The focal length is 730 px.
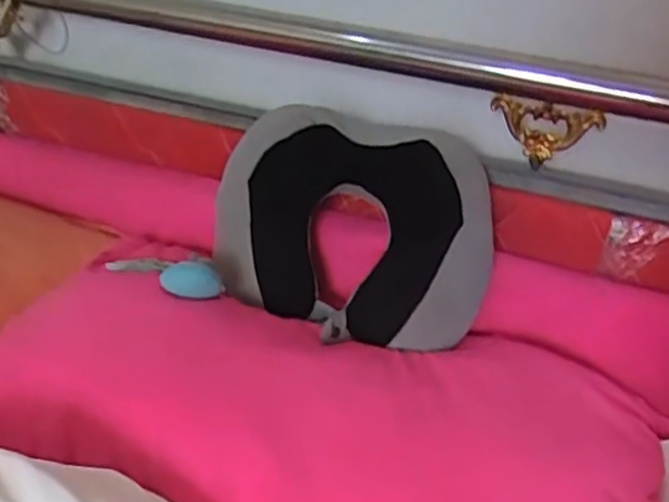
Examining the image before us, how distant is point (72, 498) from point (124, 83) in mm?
858

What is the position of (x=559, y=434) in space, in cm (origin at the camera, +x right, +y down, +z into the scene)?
(20.7, 16.9, 67.5)

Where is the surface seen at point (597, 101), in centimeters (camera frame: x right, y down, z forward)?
(28.2, -16.1, 78.5)

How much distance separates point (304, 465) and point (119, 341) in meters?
0.21

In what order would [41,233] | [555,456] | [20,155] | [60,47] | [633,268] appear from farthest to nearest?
[60,47]
[20,155]
[41,233]
[633,268]
[555,456]

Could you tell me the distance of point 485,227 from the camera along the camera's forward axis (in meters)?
0.81

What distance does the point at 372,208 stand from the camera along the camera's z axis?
36.00 inches

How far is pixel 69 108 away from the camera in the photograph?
106.5cm

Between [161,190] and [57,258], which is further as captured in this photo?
[161,190]

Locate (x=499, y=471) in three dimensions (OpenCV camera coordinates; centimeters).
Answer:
(14.2, 18.9, 62.7)

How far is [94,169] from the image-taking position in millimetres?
1001

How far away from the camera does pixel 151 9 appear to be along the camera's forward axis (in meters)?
0.98

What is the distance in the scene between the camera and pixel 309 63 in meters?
0.94

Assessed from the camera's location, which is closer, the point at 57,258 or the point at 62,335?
the point at 62,335

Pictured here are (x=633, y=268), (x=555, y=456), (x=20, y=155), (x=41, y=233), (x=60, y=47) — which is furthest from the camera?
(x=60, y=47)

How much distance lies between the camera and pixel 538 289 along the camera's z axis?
0.82 metres

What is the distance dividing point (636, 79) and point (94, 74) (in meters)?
0.87

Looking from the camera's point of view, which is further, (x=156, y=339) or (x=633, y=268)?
(x=633, y=268)

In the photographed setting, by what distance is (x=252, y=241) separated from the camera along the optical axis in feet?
2.88

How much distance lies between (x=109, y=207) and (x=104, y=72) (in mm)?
334

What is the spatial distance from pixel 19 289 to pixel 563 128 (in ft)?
2.03

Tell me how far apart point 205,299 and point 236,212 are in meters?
0.13

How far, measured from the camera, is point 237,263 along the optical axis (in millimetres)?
887
